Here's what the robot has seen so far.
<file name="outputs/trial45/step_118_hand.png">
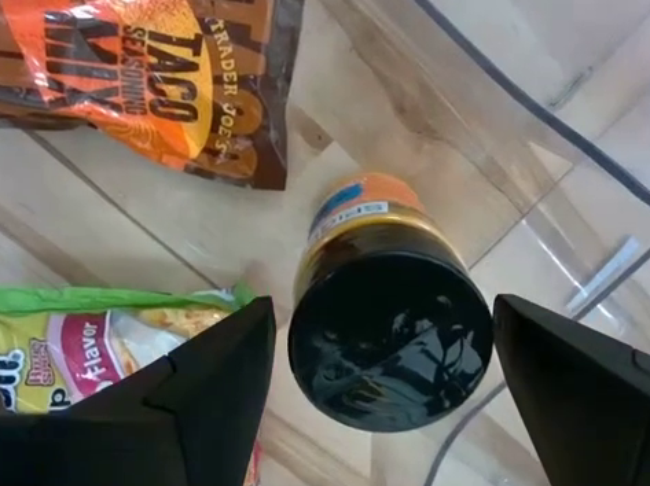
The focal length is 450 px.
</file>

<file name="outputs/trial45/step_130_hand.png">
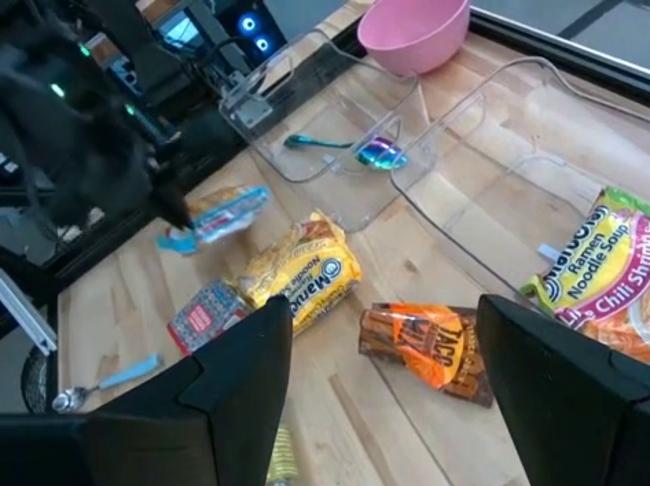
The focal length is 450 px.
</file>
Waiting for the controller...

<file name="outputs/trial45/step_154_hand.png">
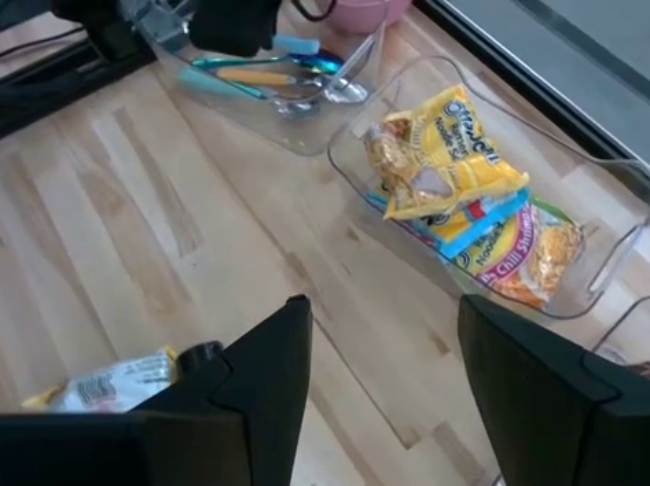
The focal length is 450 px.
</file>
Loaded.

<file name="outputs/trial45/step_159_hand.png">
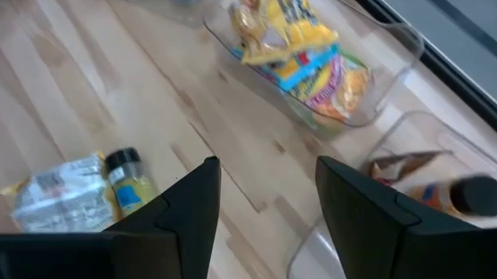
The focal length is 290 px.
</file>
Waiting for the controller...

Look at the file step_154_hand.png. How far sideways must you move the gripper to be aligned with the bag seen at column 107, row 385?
217 millimetres to the left, approximately.
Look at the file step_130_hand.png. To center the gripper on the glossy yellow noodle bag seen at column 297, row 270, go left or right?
Left, that's it.
